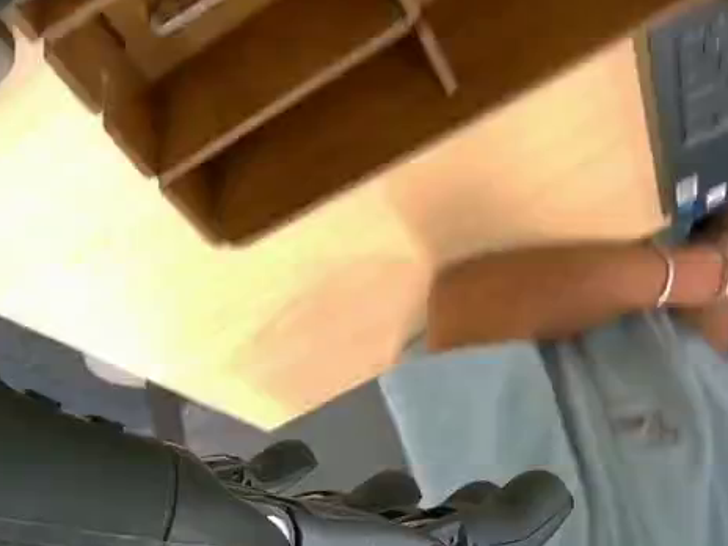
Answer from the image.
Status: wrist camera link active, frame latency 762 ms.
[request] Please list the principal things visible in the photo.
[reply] Brown organizer, table, person's arm, light blue garment, dark robotic hand
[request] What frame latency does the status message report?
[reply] The reported frame latency is 762 ms.
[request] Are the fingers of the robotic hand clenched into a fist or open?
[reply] Open
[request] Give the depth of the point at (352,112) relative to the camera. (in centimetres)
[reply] 25.5
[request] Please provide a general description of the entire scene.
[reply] A brown compartmented structure rests on a brightly lit, light wooden surface. A person in light blue clothing stands or sits beside it with a bare arm extended, while a dark robotic hand occupies the lower part of the view. The image is tilted and somewhat blurred.
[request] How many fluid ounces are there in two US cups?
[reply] 16 fluid ounces
